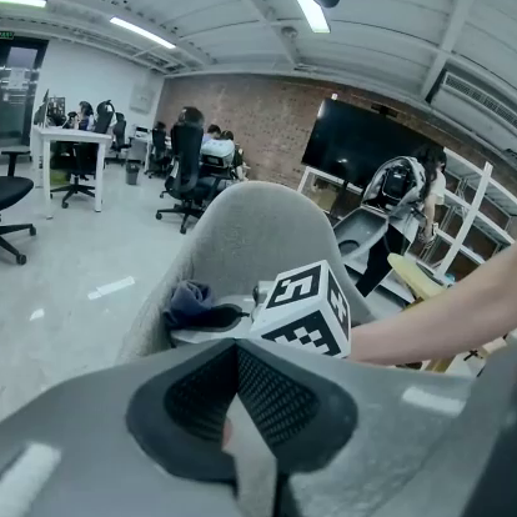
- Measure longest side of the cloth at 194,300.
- 2.4 inches
